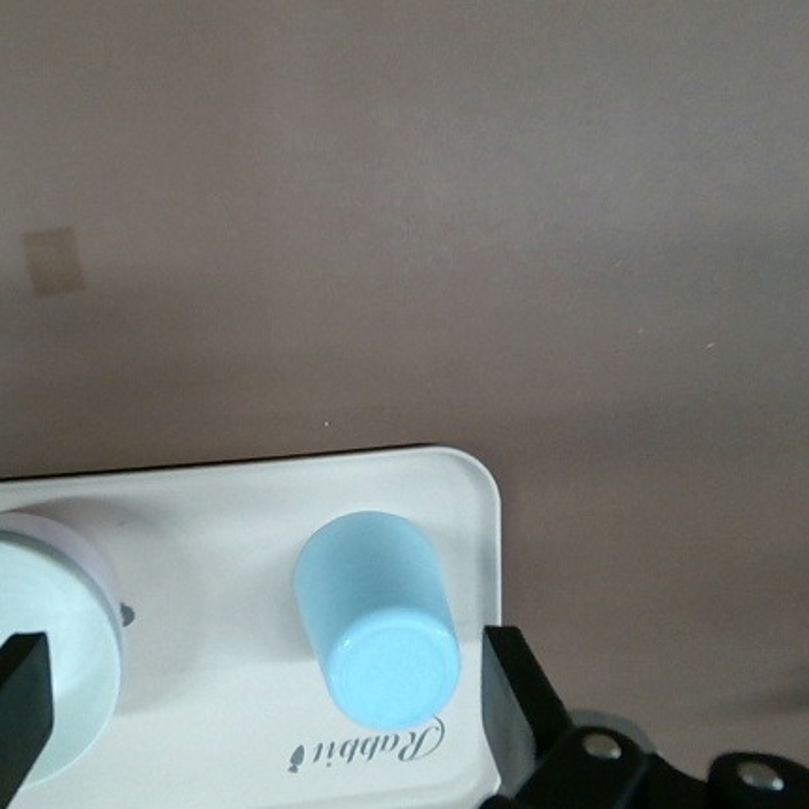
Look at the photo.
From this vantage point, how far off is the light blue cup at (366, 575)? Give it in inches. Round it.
It's roughly 13 inches from the lens.

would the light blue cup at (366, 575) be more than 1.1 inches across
yes

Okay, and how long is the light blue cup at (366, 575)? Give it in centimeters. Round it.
I make the light blue cup at (366, 575) about 10 centimeters.

